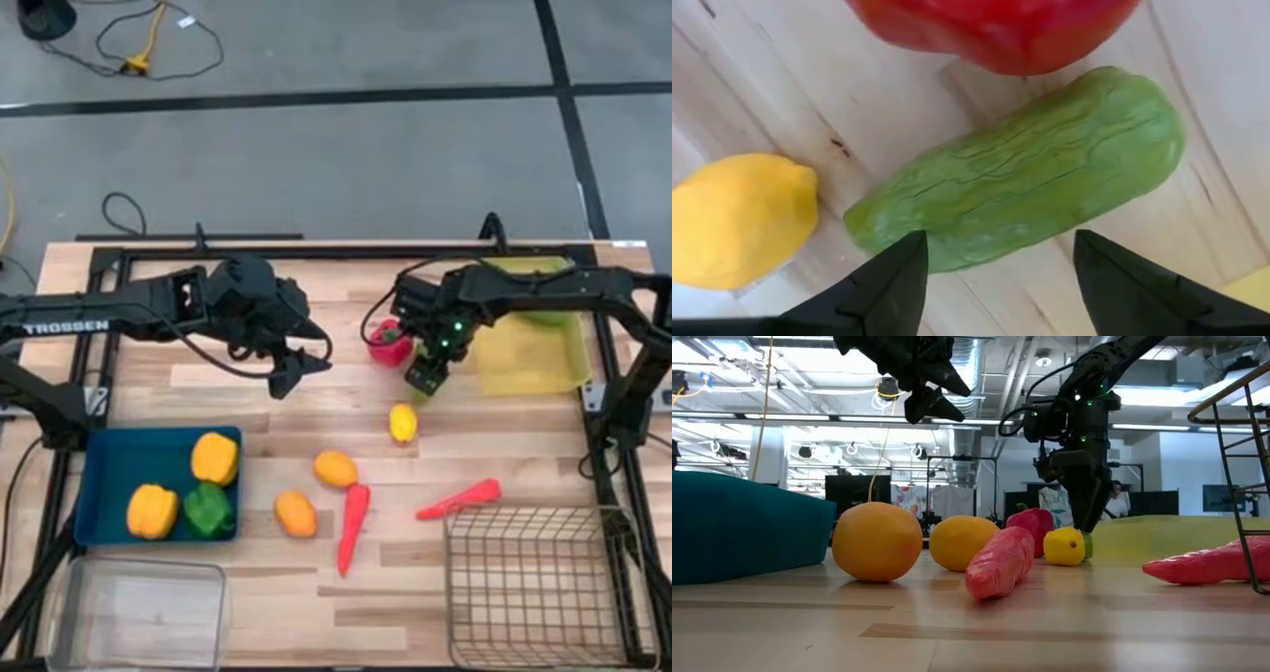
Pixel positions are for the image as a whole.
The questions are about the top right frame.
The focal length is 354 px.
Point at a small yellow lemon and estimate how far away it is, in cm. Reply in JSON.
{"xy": [731, 216], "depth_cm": 12.3}
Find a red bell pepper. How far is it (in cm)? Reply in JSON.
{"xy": [996, 15], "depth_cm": 6.5}
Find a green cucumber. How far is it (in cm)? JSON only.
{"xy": [1019, 175], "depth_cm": 11.4}
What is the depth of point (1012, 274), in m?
0.16
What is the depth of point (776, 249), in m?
0.13
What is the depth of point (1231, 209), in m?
0.14
